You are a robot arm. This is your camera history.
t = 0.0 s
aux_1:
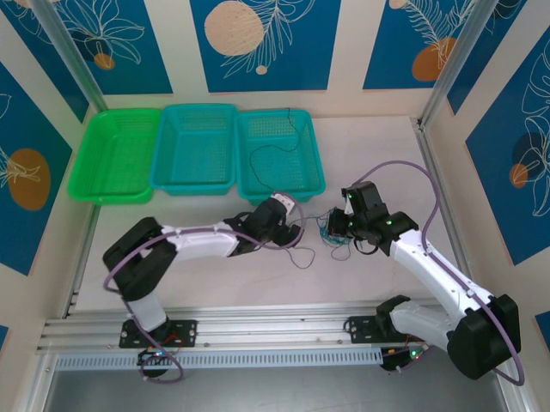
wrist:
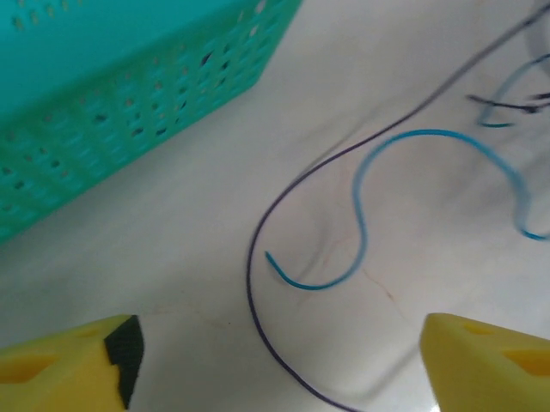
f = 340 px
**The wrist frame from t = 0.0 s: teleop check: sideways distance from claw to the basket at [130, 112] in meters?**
0.052 m to the left

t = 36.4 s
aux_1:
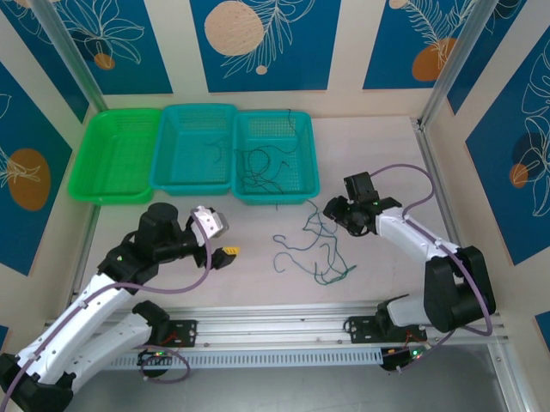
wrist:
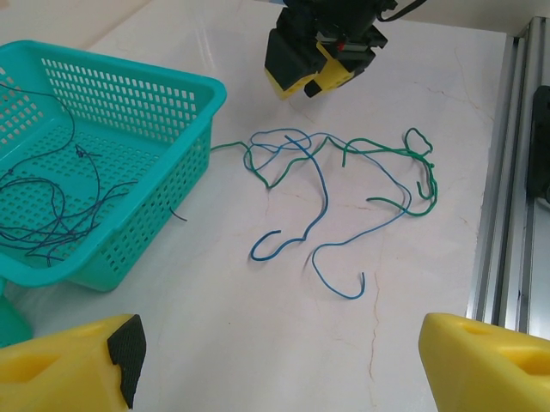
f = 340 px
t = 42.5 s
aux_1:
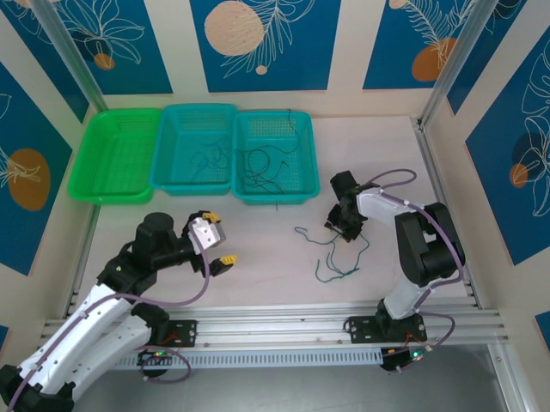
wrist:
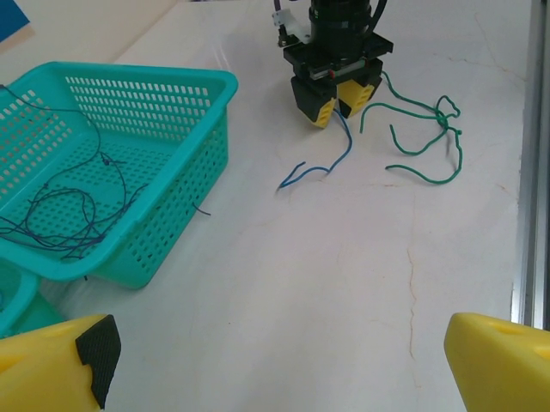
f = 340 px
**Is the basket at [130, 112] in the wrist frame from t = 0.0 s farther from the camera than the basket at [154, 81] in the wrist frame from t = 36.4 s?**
No

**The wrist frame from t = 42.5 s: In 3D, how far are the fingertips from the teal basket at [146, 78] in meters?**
0.404 m

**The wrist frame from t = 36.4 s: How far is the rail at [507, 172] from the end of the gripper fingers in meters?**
0.416 m

